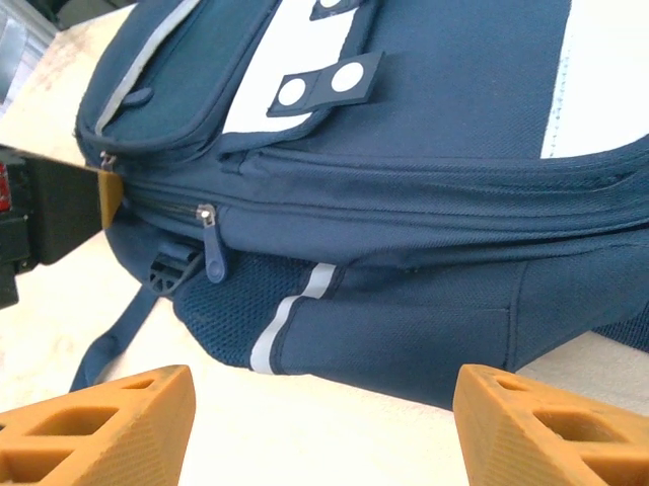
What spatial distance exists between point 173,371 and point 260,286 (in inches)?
4.50

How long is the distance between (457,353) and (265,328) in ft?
0.283

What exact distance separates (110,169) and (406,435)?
0.723 feet

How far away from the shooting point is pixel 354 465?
191mm

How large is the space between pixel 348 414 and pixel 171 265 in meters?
0.124

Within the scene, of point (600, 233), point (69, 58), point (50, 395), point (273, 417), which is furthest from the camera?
point (69, 58)

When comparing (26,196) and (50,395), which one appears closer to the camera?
(26,196)

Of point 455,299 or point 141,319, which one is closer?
point 455,299

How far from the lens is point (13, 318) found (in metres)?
0.362

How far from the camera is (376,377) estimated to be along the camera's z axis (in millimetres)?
157

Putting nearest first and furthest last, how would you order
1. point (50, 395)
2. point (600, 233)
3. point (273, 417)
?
point (600, 233)
point (273, 417)
point (50, 395)

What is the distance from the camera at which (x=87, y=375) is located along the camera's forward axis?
0.933 ft

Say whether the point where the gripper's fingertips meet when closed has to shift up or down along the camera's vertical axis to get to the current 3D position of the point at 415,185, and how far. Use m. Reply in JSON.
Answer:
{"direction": "up", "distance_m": 0.057}

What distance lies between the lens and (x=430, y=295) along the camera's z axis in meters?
0.159

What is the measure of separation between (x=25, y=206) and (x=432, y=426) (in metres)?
0.210

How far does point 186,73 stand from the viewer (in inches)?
9.38

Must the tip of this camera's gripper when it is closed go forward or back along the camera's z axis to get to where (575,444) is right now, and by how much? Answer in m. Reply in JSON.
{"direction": "back", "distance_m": 0.034}

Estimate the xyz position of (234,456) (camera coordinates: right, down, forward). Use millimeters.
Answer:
(-51, 119, 218)

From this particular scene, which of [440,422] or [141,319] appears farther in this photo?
[141,319]

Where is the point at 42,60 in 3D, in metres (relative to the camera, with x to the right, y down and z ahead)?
(-0.460, -0.295, 0.635)

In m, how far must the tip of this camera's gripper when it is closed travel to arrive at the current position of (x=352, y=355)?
0.068

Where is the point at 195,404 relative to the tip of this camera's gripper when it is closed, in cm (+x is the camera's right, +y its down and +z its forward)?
(-3.3, 0.4, 0.3)

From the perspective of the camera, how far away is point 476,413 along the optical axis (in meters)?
0.083

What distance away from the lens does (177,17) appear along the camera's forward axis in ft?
0.876

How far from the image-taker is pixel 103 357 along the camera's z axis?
289 millimetres

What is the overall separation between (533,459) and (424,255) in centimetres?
10.1

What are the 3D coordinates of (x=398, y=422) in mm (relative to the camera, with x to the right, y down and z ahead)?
(35, 88, 191)
